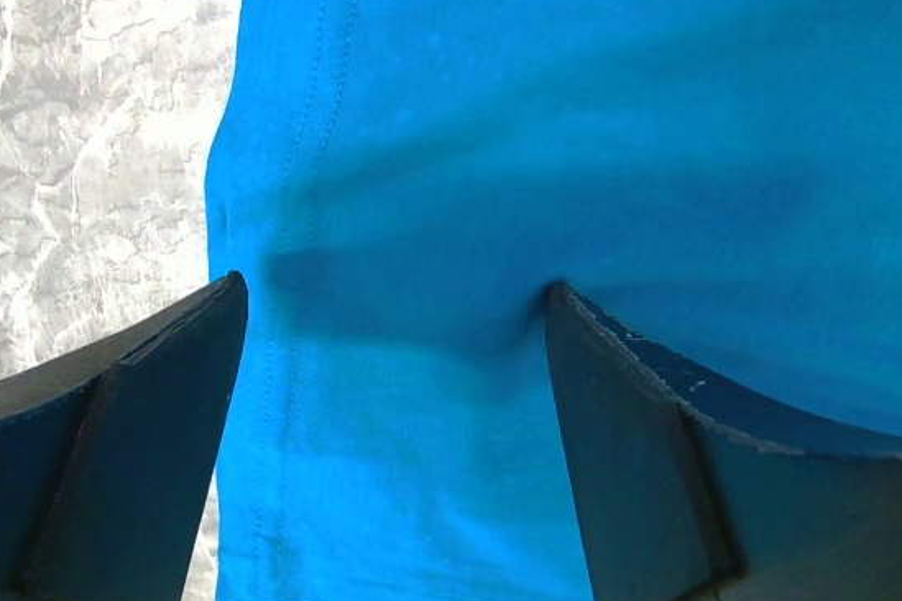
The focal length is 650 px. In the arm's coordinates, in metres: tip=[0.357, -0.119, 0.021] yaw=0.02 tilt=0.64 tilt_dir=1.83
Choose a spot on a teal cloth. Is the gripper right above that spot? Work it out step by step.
Teal cloth: at (625, 59)
Where the gripper would land: (400, 285)
Error right in the image ≈ 0.048 m
Error up in the image ≈ 0.054 m
Image right, in the arm's axes = (cos(yaw), sin(yaw)) = (cos(0.02), sin(0.02)) = (1.000, 0.020)
Image up, in the arm's axes = (-sin(yaw), cos(yaw)) = (-0.020, 1.000)
Move = error right · image right + error up · image up = 0.048 · (1.000, 0.020) + 0.054 · (-0.020, 1.000) = (0.047, 0.055) m
Goal = tip + move = (0.357, -0.119) + (0.047, 0.055) = (0.404, -0.064) m
Distance to move = √(0.047² + 0.055²) = 0.072 m
Lined up (within 0.02 m)? 0.072 ≥ 0.02, so no
